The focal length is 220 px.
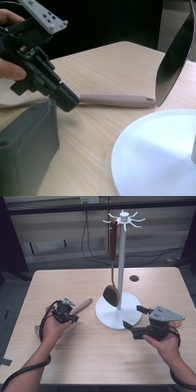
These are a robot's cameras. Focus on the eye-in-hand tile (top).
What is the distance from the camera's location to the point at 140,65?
1.680ft

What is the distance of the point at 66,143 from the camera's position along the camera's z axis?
299 mm

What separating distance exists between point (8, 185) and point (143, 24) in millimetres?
1426

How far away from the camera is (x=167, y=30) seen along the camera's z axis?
1626mm

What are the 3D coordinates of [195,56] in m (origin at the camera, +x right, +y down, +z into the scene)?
(0.715, -0.307, 1.511)

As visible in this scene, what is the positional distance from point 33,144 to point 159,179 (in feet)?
0.601

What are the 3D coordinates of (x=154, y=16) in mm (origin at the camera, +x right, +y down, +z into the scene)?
(345, -496, 1279)

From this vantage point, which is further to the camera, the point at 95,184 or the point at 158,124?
the point at 158,124

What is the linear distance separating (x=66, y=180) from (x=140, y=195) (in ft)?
0.282

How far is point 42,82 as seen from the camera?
291 millimetres

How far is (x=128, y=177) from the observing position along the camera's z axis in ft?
0.746

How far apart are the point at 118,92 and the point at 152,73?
111 millimetres

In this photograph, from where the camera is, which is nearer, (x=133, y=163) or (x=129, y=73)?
(x=133, y=163)

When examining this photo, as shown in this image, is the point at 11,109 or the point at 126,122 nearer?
the point at 126,122

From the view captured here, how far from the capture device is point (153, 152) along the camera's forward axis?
0.255 meters

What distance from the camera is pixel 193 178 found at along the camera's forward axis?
21.7 centimetres

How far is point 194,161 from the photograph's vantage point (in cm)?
23.2

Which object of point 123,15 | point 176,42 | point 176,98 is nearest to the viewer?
point 176,42

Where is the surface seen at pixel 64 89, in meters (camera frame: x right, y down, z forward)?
(-0.048, -0.012, 0.322)

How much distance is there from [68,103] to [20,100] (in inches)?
4.64

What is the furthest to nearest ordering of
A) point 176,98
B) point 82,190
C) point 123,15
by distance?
point 123,15 > point 176,98 > point 82,190

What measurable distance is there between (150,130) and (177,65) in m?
0.142

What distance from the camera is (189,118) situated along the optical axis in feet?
0.997
